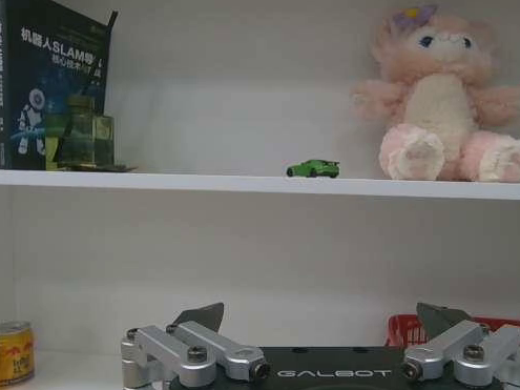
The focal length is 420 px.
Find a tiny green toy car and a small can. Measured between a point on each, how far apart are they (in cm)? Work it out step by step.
Tiny green toy car: at (314, 168), depth: about 53.6 cm
Small can: at (11, 352), depth: about 64.8 cm
Gap in the image plane: about 55.0 cm
Depth gap = 64.8 - 53.6 = 11.2 cm
Total distance = sqrt(gap in the image plane^2 + depth gap^2) = sqrt(55.0^2 + 11.2^2) = 56.1 cm
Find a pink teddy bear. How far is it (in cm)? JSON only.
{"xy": [444, 100], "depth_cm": 57.0}
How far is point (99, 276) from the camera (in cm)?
77.5
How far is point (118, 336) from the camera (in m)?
0.784
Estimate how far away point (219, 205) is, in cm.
74.0
